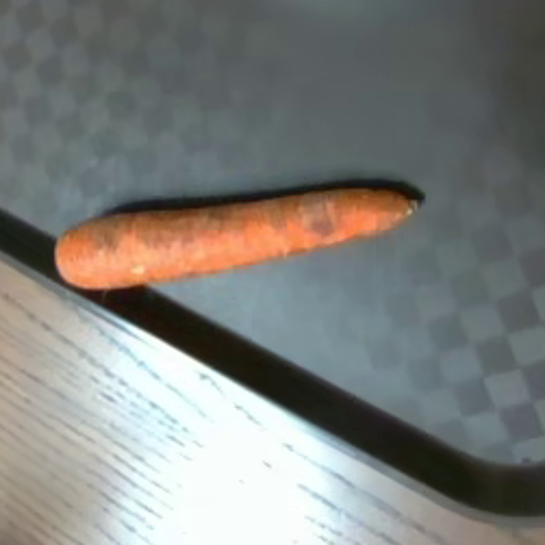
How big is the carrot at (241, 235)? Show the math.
True span ≈ 13.1 cm
Endpoints: (55, 259), (406, 215)
Span in pixels = √((406 − 55)² + (259 − 215)²) = 354 px
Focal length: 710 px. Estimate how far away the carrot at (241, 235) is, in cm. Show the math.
Distance from the camera = focal length × true span / span in pixels = 710 × 13.1 / 354 = 26.3 cm
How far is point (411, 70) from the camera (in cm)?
24.8
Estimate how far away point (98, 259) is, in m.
0.263
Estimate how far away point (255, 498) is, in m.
0.283
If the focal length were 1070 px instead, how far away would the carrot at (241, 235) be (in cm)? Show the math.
Distance from the camera = focal length × true span / span in pixels = 1070 × 13.1 / 354 = 39.6 cm
